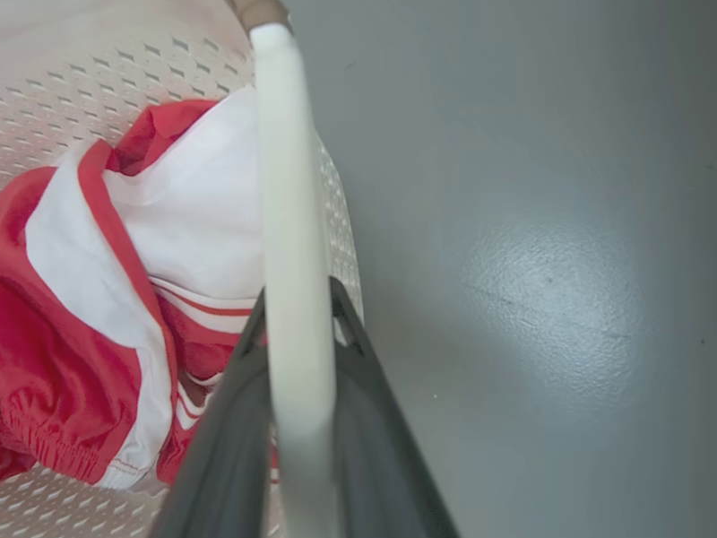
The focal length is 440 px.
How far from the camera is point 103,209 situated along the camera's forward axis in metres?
0.162

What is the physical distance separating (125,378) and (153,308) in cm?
3.7

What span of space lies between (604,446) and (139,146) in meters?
0.272

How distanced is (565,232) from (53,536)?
298mm

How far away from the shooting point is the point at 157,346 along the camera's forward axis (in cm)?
17.2

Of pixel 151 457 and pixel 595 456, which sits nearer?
pixel 151 457

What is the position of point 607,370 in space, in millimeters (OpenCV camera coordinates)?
(120, 49, 235)

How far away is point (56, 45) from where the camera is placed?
5.72 inches

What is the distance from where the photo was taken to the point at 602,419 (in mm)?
236

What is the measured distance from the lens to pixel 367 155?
0.255 meters

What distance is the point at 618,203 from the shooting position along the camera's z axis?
0.752 feet

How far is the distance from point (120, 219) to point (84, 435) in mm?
94

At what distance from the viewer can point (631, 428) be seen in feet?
0.764

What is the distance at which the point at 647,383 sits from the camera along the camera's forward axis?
0.753 ft

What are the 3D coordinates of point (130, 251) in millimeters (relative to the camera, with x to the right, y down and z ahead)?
(-91, -7, 165)

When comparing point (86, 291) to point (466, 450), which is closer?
point (86, 291)

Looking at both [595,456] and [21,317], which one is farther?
[595,456]

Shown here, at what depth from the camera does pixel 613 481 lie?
23.7 cm

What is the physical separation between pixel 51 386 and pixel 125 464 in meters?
0.047

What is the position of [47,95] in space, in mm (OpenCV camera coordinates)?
(-137, -77, 172)

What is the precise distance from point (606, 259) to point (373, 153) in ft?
0.420
